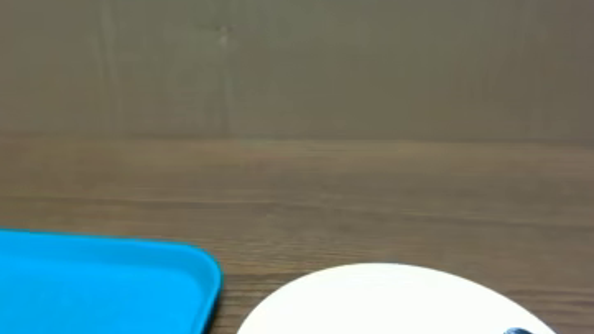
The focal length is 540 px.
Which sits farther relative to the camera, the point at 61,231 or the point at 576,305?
the point at 61,231

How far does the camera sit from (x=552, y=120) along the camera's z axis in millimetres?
607

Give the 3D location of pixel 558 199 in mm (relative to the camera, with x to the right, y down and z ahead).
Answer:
(233, 29, 509)

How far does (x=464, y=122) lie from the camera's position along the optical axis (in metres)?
0.618

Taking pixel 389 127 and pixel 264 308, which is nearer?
pixel 264 308

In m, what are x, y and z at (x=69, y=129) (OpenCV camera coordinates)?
(-0.302, -0.050, 0.680)

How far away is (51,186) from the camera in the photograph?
1.797 feet

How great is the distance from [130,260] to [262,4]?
320 millimetres

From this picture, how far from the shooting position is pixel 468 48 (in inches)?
22.97

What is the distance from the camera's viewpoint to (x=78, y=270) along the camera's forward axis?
41.3 centimetres

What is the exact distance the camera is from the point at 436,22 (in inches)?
22.68

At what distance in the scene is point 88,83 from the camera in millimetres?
649

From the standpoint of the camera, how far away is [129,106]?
25.82 inches

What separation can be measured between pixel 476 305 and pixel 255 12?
390mm

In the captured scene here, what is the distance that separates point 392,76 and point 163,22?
268 mm

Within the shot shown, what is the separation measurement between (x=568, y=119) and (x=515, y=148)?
62 mm

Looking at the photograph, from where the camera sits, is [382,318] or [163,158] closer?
[382,318]

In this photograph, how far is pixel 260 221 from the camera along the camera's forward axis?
482 mm

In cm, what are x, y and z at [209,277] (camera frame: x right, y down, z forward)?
(-6.5, 8.2, 39.2)

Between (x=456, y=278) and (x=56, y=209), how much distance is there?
14.58 inches

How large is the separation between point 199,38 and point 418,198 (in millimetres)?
303

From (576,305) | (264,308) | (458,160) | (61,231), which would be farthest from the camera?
(458,160)

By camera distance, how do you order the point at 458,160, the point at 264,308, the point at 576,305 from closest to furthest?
1. the point at 264,308
2. the point at 576,305
3. the point at 458,160
